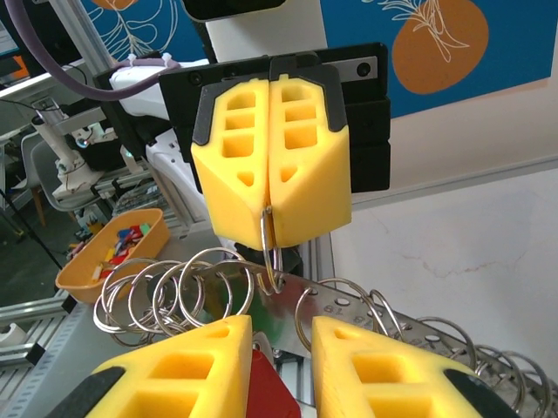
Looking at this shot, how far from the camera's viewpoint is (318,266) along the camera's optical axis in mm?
598

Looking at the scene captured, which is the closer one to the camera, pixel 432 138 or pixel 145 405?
pixel 145 405

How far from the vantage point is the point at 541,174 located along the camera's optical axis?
608 millimetres

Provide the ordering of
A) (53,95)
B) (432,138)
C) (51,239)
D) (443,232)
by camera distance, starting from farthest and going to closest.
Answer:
(51,239) > (53,95) > (432,138) > (443,232)

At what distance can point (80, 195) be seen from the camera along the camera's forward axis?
1.218 m

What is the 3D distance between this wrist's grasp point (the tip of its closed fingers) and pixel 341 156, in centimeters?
5.3

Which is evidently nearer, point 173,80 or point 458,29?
point 173,80

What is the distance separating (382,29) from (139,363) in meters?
0.656

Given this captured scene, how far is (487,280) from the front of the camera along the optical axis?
1.548 ft

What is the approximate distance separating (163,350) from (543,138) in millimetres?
858

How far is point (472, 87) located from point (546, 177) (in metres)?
0.207

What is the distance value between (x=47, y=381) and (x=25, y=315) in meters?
0.218

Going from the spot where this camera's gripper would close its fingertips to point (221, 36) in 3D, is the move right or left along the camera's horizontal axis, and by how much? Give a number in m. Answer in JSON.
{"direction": "left", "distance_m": 0.027}

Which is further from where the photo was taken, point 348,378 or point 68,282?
point 68,282

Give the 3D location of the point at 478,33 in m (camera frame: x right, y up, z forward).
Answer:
(0.346, 0.302, 0.583)

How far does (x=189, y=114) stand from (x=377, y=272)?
461 mm

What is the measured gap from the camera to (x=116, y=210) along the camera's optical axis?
3.149 ft

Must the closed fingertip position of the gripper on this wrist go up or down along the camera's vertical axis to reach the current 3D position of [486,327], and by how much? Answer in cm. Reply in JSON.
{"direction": "down", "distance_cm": 11.4}

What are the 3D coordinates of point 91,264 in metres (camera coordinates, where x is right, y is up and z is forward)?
(-0.416, -0.124, 0.761)

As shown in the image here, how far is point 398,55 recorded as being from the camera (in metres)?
0.605

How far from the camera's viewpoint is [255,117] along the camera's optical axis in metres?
0.112

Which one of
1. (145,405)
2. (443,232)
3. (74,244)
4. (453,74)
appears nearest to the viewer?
(145,405)

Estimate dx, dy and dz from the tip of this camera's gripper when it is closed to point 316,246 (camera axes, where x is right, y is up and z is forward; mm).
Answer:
(72, -37, 544)

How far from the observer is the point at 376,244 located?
23.48 inches

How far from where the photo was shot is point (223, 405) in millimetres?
56

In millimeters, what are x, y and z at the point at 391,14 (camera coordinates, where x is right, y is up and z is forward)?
(193, 329, 573)

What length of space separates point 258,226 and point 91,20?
0.701 metres
